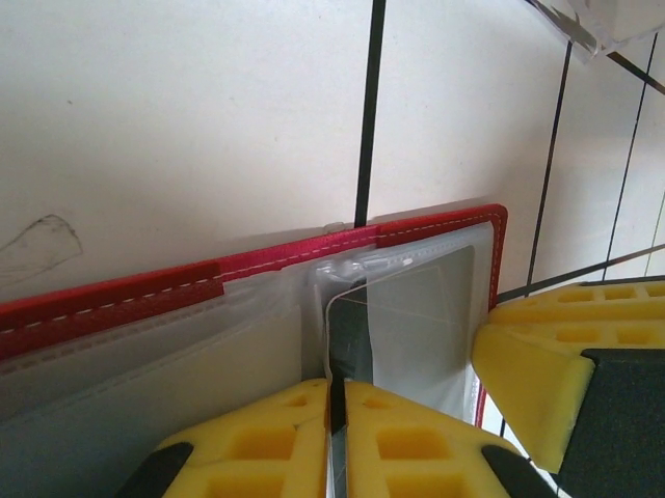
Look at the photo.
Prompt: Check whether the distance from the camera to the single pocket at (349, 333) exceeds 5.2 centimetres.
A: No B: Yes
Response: B: Yes

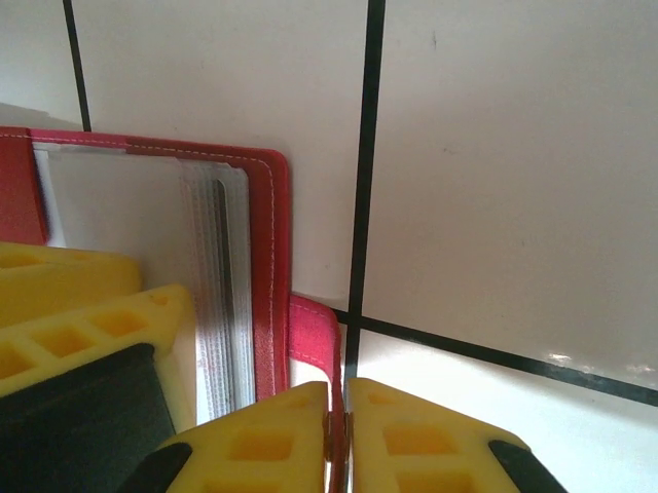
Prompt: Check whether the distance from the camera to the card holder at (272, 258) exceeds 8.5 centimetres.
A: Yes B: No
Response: A: Yes

